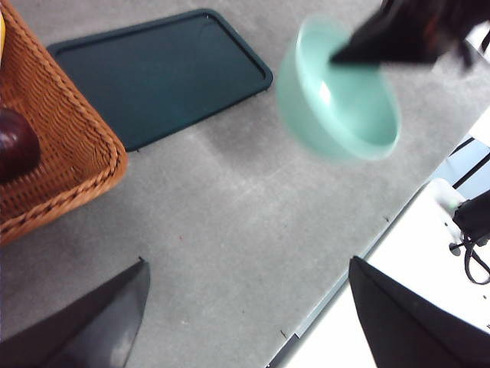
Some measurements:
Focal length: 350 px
Q: Can you tell me how I should move the hand, sideways, vertically and forward or back, to get to the flat dark tray at (161, 73)?
1. right: 5 inches, down: 2 inches, forward: 14 inches
2. left: 5 inches, down: 2 inches, forward: 14 inches
3. left: 5 inches, up: 2 inches, forward: 14 inches
4. right: 5 inches, up: 2 inches, forward: 14 inches
A: 3.
Q: How far does the arm still need to advance before the fingertips are even with the basket at (53, 153)?
1. 3 inches
2. 5 inches
3. 2 inches
4. 9 inches
A: 4.
Q: Should the end effector go left or right so it's aligned with the basket at (53, 153)?
1. left
2. right
A: 1.
